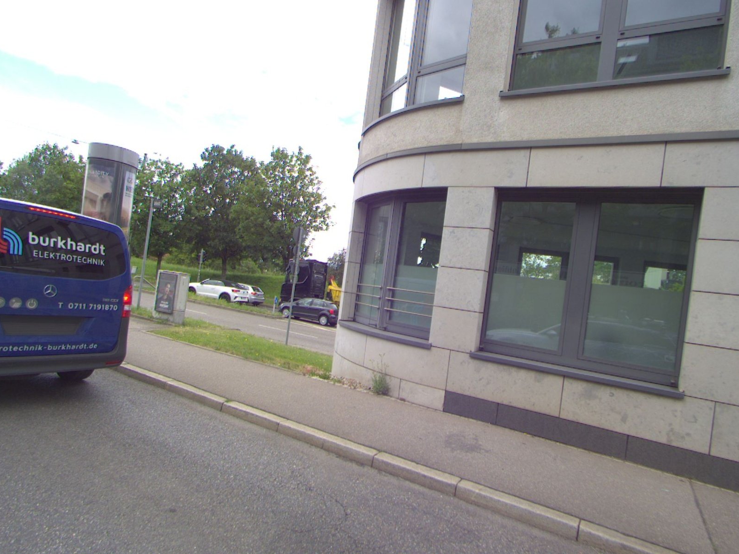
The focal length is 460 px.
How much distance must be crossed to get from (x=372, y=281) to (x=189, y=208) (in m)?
38.6

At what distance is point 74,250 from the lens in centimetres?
439

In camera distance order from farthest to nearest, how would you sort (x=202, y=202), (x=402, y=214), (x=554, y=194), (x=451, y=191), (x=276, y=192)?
(x=202, y=202) > (x=276, y=192) > (x=402, y=214) > (x=451, y=191) > (x=554, y=194)

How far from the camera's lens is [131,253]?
497 centimetres

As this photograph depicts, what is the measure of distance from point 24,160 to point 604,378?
65.6 meters

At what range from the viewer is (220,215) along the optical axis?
137 ft

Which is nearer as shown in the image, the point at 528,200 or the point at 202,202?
the point at 528,200

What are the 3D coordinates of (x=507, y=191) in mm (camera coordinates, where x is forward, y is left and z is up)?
(5672, -1712, 1011)

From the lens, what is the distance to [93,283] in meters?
4.55

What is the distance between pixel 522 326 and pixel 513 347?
28 centimetres

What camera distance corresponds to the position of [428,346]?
5835 millimetres

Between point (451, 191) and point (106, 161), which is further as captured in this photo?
point (106, 161)

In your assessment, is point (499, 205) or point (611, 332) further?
point (499, 205)

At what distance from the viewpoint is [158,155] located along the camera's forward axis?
125 feet

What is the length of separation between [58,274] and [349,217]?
15.0 ft

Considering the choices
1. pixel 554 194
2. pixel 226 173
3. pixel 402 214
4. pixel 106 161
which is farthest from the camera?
pixel 226 173

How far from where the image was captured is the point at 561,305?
5344 millimetres

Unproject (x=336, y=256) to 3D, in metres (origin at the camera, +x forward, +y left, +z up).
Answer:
(41.69, 3.02, 1.77)

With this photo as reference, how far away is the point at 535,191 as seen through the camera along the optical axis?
5.49 m

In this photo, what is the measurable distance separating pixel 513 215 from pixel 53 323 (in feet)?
22.5

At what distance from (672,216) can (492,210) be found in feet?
9.22

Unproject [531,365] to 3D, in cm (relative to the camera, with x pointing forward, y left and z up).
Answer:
(519, -186, -98)

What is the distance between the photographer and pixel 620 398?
15.6 feet
